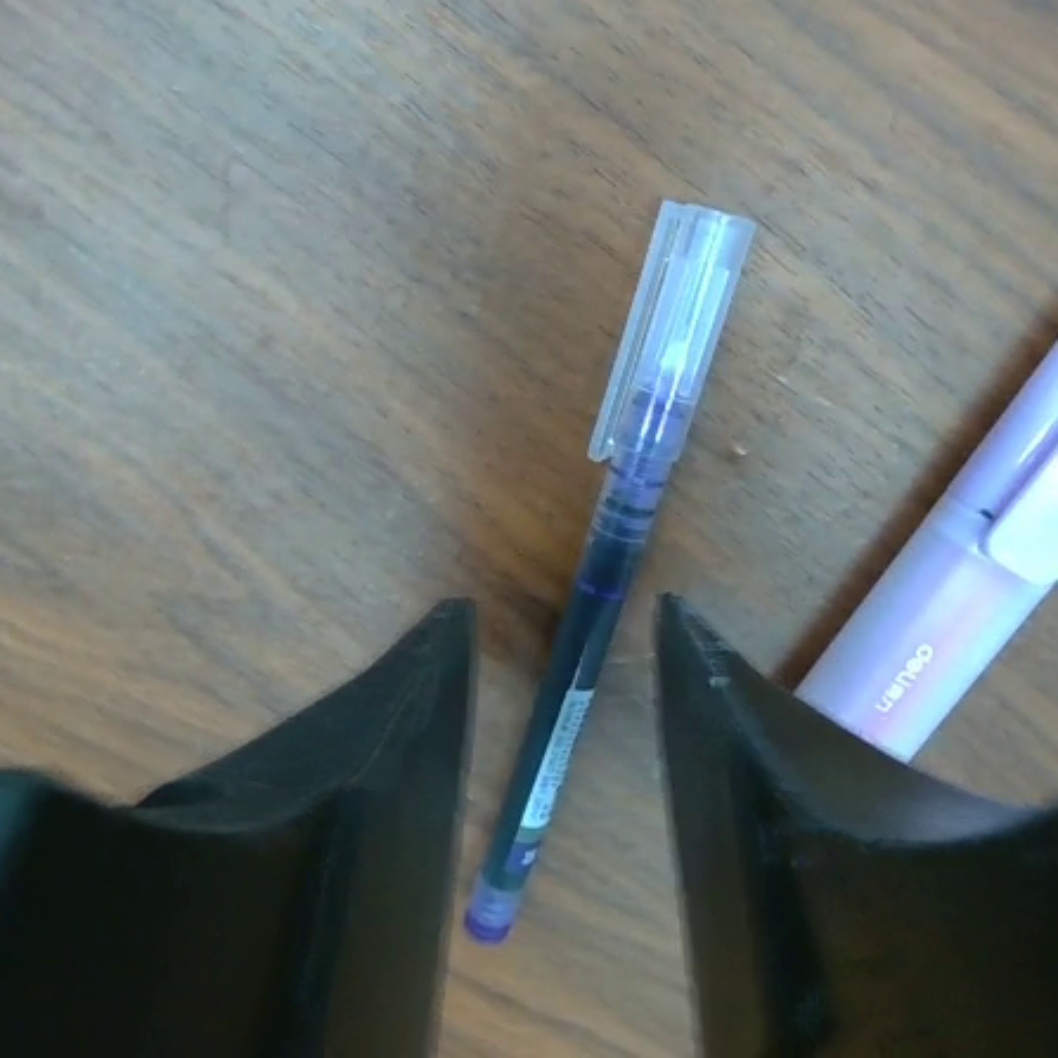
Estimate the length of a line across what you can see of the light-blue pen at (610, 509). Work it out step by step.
True span ~ 14.1 cm
Endpoints: (470, 932), (711, 209)
Span in pixels = sqrt((711 - 470)**2 + (932 - 209)**2) = 762 px
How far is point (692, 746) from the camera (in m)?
0.108
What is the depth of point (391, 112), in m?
0.146
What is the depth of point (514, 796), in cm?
17.4
